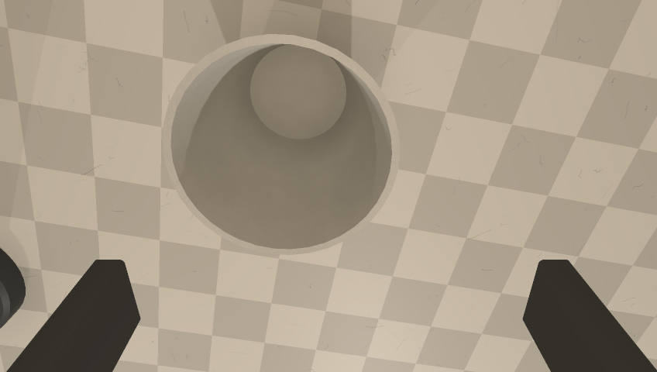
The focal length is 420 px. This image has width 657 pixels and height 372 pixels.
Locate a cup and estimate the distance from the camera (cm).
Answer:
[281, 144], 25.0 cm

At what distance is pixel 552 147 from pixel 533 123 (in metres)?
0.022

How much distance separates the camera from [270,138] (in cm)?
24.9

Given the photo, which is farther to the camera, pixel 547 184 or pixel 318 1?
pixel 547 184

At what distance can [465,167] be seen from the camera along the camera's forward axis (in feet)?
0.892

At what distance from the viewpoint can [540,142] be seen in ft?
0.868

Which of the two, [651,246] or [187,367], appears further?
[187,367]

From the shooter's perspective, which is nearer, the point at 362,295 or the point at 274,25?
the point at 274,25

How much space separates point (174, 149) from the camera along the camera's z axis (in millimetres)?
160

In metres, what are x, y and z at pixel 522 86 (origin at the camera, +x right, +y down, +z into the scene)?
(0.115, -0.059, 0.249)

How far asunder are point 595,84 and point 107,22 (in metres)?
0.282

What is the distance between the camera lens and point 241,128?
22.8 cm

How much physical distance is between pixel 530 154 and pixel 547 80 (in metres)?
0.047

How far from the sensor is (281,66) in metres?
0.239

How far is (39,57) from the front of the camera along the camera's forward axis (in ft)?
0.791

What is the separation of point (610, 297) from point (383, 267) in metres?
0.178

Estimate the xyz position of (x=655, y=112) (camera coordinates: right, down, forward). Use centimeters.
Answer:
(19.9, -4.5, 25.6)

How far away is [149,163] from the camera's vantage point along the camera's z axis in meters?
0.271
